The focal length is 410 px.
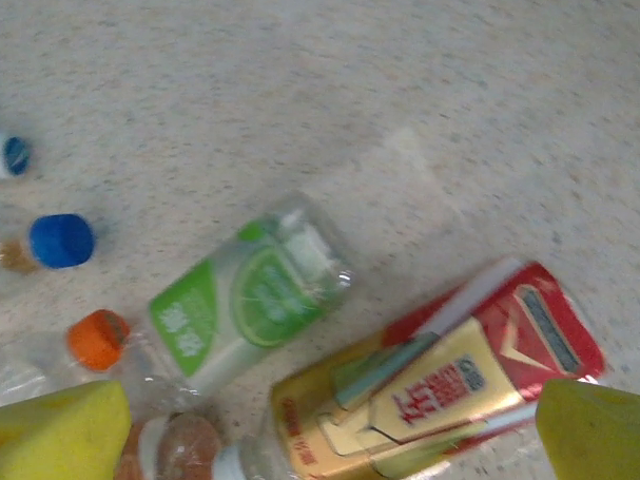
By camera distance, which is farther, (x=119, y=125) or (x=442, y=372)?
(x=119, y=125)

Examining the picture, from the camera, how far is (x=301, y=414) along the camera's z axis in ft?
0.586

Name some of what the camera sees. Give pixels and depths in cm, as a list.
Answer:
- gold bottle (440, 381): 16.6 cm

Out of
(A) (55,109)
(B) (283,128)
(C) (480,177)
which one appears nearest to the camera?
(C) (480,177)

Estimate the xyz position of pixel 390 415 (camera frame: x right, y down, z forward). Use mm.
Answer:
(29, 72, 168)

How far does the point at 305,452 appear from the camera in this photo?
0.172 meters

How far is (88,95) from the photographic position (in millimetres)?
278

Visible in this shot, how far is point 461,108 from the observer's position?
0.787 ft

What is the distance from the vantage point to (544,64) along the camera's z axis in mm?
235

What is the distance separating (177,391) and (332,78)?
19.8 centimetres

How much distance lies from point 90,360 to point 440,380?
0.581ft

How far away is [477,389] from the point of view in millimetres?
162

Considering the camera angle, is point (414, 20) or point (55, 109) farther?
point (55, 109)

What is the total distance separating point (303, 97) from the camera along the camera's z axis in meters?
0.255

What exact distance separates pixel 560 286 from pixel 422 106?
0.132m

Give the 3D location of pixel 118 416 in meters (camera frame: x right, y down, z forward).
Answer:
(-0.044, 0.039, 0.090)

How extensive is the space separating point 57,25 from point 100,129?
0.274 feet

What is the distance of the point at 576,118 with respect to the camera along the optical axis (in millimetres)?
230
